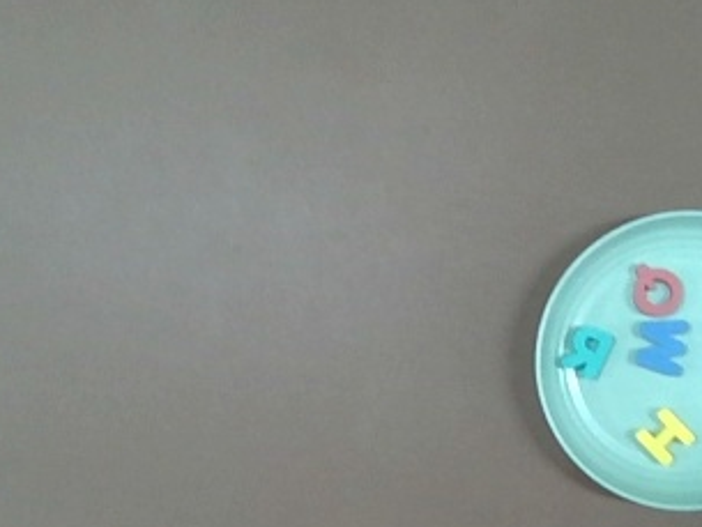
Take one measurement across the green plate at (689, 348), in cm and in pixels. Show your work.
Actual span ≈ 20.0 cm
Opposite edges: (688, 212), (688, 509)
Span in the image = 509 − 212 = 297 px
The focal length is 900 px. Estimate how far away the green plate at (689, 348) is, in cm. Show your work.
Distance = focal length × actual span / span in the image = 900 × 20.0 / 297 = 60.6 cm
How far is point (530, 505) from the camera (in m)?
0.632
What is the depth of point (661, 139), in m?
0.613
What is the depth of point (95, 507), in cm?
65.4
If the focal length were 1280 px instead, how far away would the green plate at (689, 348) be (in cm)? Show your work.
Distance = focal length × actual span / span in the image = 1280 × 20.0 / 297 = 86.2 cm
